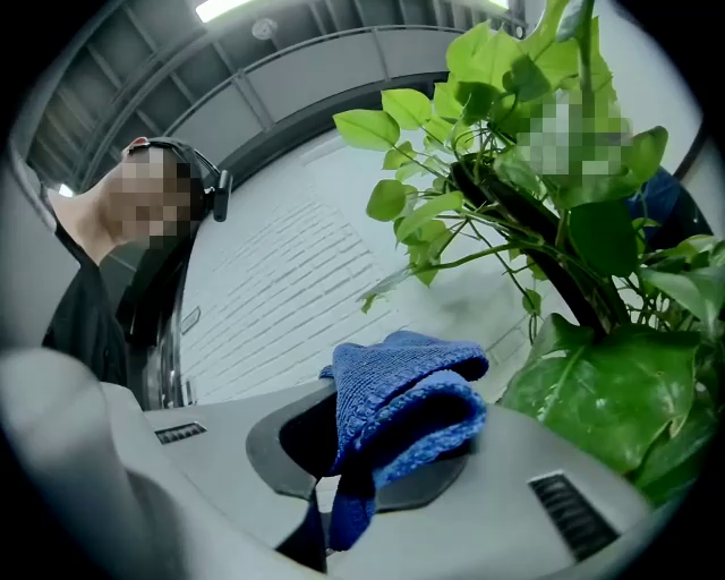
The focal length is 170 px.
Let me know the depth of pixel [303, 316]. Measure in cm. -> 67.2 centimeters
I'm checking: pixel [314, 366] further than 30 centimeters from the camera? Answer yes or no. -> yes
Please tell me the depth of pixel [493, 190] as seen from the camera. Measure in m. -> 0.247 meters
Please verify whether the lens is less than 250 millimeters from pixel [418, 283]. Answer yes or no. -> no
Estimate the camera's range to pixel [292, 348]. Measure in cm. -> 63.0 centimeters
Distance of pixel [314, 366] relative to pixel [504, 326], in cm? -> 67.2 centimeters
